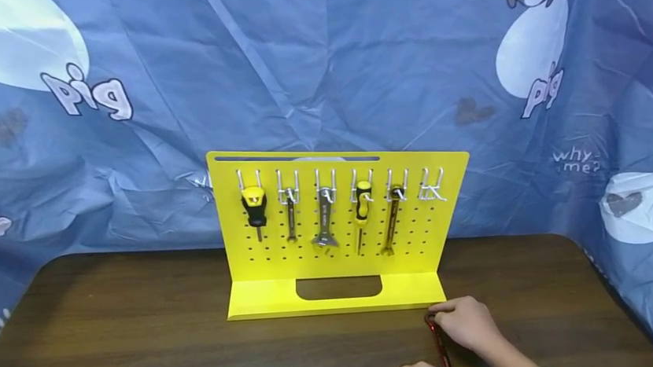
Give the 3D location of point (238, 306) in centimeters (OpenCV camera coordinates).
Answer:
(-13.9, 21.7, 62.6)

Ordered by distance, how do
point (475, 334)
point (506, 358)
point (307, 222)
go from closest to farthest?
point (506, 358), point (475, 334), point (307, 222)

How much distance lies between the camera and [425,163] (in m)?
0.563

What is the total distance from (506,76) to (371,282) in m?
0.415

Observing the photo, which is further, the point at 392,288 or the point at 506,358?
the point at 392,288

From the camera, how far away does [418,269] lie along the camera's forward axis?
0.686 meters

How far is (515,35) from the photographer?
47.0 cm

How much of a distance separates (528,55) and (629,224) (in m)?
0.348

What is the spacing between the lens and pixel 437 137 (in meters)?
0.584

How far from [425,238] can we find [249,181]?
0.998 ft

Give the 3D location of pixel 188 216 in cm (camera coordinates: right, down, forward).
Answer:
(-21.4, 5.9, 64.0)

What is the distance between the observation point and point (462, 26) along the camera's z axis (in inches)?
18.58

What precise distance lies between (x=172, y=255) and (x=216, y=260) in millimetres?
77

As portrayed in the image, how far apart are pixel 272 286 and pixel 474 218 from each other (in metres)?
0.390

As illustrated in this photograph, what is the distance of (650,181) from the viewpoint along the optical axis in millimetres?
551

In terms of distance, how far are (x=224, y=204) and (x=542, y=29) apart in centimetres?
47.9

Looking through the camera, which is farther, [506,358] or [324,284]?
[324,284]

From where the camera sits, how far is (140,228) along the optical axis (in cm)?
64.5

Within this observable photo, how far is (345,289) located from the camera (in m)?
0.664

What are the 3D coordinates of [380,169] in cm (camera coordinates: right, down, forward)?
(7.7, -2.1, 56.2)

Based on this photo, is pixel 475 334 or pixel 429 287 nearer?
pixel 475 334

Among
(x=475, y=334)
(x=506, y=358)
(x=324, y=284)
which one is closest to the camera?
(x=506, y=358)

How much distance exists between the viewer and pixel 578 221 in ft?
2.384
